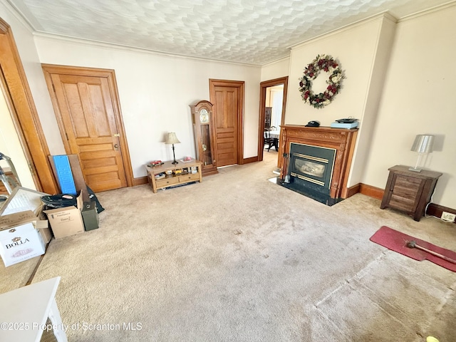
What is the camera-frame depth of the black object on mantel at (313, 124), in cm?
318.6
